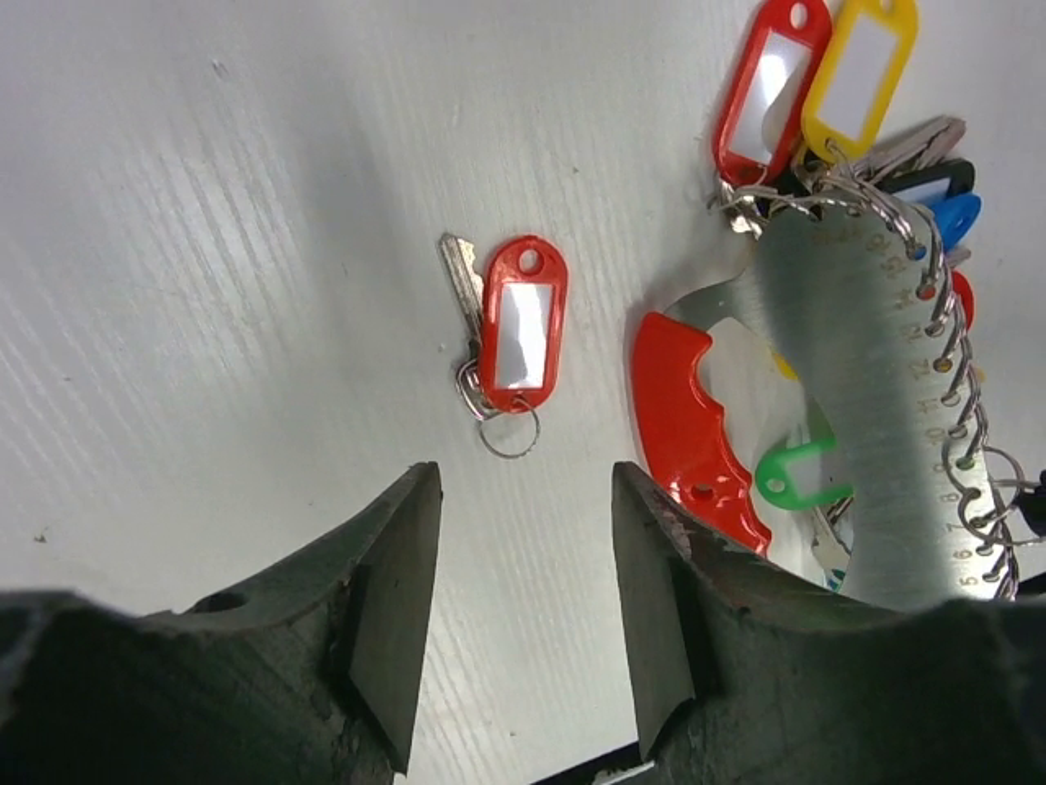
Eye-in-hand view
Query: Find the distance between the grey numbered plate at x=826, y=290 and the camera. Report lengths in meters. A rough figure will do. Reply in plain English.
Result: The camera is separated from the grey numbered plate at x=826, y=290 by 0.16 meters.
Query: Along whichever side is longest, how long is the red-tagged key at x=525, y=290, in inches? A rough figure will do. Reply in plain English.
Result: The longest measurement of the red-tagged key at x=525, y=290 is around 2 inches.
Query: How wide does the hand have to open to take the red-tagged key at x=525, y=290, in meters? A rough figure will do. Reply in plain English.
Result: The span of the red-tagged key at x=525, y=290 from edge to edge is 0.02 meters.
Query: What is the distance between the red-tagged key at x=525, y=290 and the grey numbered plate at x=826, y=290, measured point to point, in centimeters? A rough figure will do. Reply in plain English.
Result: The actual distance between the red-tagged key at x=525, y=290 and the grey numbered plate at x=826, y=290 is close to 8 centimeters.
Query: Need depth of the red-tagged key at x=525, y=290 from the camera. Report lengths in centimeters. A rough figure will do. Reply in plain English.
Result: Looking through the camera, the red-tagged key at x=525, y=290 is about 17 centimeters away.
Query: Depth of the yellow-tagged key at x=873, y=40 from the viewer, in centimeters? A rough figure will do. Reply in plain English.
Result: Looking through the camera, the yellow-tagged key at x=873, y=40 is about 17 centimeters away.
